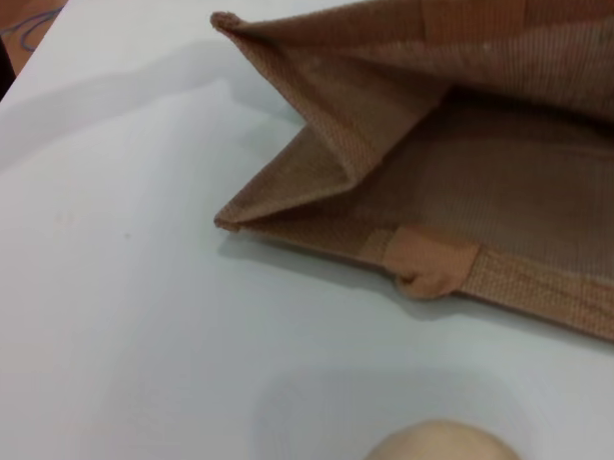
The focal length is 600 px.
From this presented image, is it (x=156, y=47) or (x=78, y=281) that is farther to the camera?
(x=156, y=47)

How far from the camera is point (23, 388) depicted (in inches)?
9.27

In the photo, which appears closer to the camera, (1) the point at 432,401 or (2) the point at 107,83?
(1) the point at 432,401

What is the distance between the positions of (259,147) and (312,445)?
20.0 centimetres

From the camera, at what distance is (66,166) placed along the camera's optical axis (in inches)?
13.89

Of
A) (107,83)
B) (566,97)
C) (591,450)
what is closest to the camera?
(591,450)

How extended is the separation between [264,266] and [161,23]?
0.318 meters

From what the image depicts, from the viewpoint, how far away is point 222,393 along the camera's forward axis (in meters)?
0.231

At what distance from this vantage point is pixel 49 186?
337 millimetres

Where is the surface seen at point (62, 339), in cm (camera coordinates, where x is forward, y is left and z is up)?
(25.4, 10.1, -4.5)

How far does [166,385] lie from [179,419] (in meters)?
0.017

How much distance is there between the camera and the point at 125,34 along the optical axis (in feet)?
1.637

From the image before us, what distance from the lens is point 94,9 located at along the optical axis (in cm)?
54.1

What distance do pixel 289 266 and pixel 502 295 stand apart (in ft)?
0.312

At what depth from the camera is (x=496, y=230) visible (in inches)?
11.04

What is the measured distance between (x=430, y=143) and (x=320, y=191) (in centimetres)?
8.7

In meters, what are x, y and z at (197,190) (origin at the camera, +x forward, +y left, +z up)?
(0.332, 0.060, 0.022)

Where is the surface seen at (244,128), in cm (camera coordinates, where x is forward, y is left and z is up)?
(38.2, 3.9, 6.4)

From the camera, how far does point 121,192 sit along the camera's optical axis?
0.332m

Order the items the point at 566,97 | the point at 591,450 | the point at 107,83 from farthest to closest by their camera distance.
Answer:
the point at 107,83 → the point at 566,97 → the point at 591,450

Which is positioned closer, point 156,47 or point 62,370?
point 62,370

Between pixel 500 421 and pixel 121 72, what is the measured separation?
357 millimetres

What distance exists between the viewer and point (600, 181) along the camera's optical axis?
0.304 m
